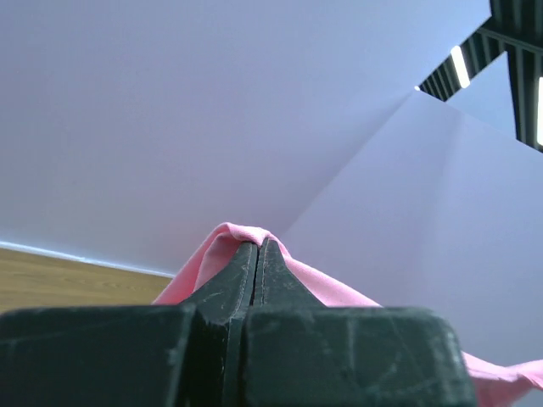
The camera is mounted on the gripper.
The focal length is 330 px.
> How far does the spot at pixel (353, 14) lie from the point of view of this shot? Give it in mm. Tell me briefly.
731 mm from the camera.
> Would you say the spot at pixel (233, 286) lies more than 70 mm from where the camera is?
yes
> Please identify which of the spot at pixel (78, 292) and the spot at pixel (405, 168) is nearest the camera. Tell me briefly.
It looks like the spot at pixel (78, 292) is nearer.
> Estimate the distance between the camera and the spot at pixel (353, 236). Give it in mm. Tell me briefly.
The spot at pixel (353, 236) sits about 1027 mm away.
